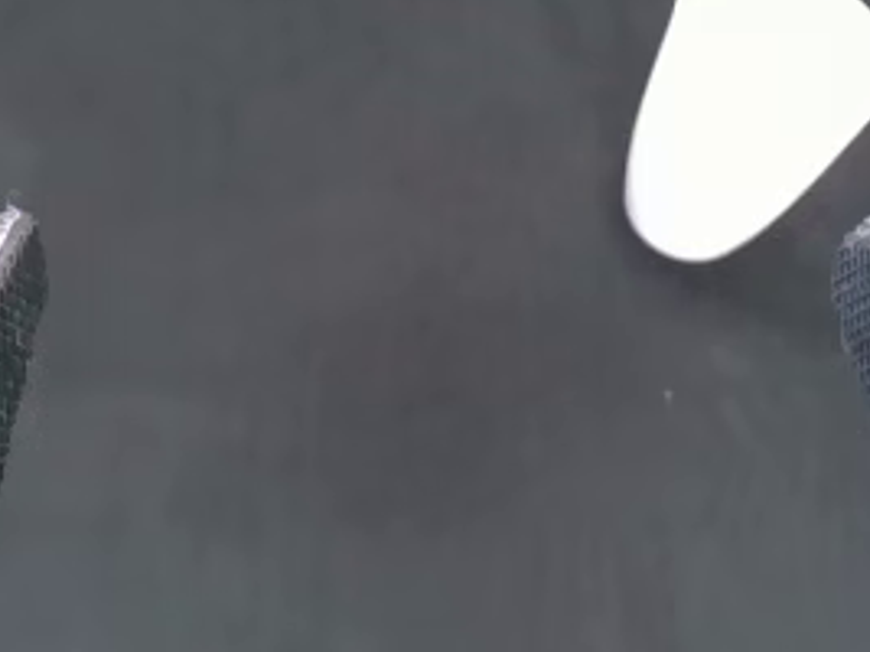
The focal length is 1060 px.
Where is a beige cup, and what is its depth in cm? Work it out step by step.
Pixel: (751, 105)
Endpoints: (663, 39), (817, 179)
Apparent size = √((817 - 663)² + (179 - 39)²) = 208 px
Real size ≈ 7.6 cm
Depth = focal length × real size / apparent size = 1060 × 7.6 / 208 = 38.7 cm
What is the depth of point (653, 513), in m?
0.375
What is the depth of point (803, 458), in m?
0.390
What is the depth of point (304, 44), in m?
0.496
